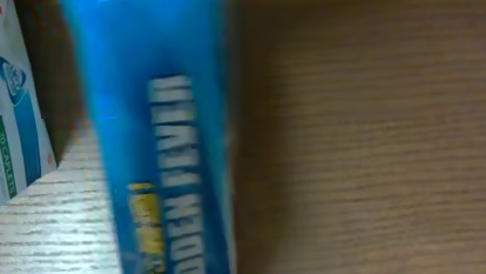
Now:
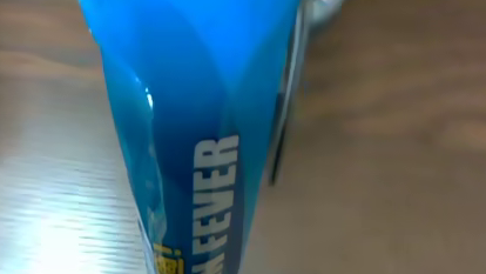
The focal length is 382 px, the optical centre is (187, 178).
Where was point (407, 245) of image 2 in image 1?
[389, 184]
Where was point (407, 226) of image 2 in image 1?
[383, 152]
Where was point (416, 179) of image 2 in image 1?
[384, 70]
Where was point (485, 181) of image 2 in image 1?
out of view
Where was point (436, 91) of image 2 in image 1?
out of view
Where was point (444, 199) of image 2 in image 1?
[438, 98]
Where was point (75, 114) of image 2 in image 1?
out of view
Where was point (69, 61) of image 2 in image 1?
out of view
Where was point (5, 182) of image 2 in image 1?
out of view
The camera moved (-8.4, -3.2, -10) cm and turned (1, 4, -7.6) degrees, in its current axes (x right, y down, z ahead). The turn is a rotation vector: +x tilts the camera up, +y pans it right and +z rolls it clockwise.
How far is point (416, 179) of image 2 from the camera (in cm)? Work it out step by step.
Same point in image 1: (384, 70)
Lens distortion: small
With the camera's turn undone = (384, 70) rotated by (-1, -4, 7.6) degrees = (362, 105)
Disparity in y = 105 - 179 = -74 px
Pixels from centre = 105 - 178 = -73 px
Depth = (focal length * move down - pixels from centre * move ahead) / disparity = (382 * (-3.2) - (-73) * (-10)) / (-74) = (-1222.4 - 730) / (-74) = -1952.4 / (-74) = 26.4 cm
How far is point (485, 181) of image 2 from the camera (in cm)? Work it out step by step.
Same point in image 1: out of view, so can't triangulate
Depth by eye: about 26.2 cm
